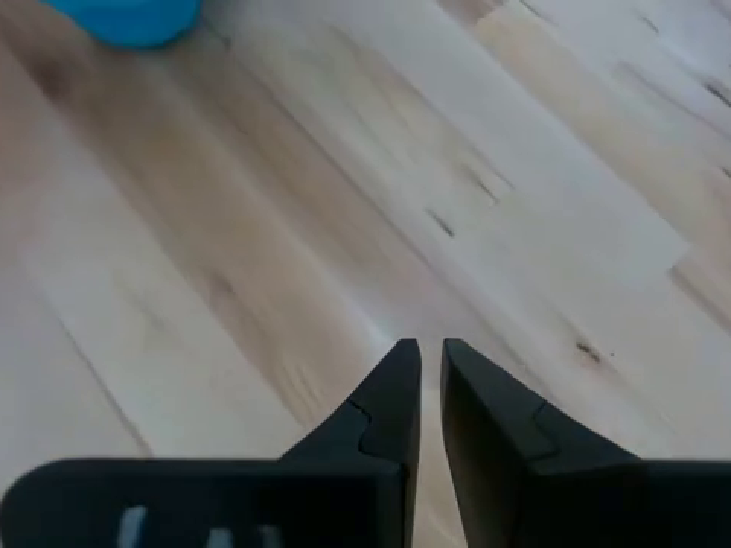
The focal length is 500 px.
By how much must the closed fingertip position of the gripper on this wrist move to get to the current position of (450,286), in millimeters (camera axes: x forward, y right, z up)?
(91, 19, 14)

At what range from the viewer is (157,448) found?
0.175 meters

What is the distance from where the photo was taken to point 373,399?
0.247 feet

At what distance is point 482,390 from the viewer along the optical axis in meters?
0.079

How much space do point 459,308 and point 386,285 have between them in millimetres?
31

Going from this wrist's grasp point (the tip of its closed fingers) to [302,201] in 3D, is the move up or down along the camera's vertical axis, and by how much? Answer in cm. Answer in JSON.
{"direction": "up", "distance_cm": 5.0}

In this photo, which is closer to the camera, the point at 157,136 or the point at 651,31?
the point at 157,136

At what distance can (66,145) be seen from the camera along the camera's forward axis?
0.704ft

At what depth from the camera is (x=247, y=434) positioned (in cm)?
17.8

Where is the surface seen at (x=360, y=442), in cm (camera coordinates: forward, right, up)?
(6.3, -0.1, -2.1)

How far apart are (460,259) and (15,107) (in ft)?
0.665

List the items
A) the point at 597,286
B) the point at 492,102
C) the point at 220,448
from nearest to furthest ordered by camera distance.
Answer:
the point at 220,448 < the point at 597,286 < the point at 492,102

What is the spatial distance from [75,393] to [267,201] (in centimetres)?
10.1

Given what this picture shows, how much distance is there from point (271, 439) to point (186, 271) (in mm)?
73

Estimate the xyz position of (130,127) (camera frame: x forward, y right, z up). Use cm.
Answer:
(21.9, -10.2, 6.4)

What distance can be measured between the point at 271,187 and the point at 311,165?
0.020 m

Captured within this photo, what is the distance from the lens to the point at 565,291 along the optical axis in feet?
0.660

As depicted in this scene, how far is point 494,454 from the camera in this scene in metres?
0.072

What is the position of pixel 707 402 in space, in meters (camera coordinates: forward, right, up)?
(0.187, 0.134, -0.051)

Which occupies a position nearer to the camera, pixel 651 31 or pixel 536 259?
pixel 536 259

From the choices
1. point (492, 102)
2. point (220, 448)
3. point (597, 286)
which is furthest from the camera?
point (492, 102)

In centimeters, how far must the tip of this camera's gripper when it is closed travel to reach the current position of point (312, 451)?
5.2

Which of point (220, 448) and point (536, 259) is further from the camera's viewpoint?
point (536, 259)

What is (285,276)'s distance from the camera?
0.652 ft

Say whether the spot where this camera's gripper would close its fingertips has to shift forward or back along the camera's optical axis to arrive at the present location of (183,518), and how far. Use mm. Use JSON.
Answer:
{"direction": "back", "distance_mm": 73}

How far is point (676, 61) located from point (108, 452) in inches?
12.21

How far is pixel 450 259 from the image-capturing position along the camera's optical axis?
0.204 metres
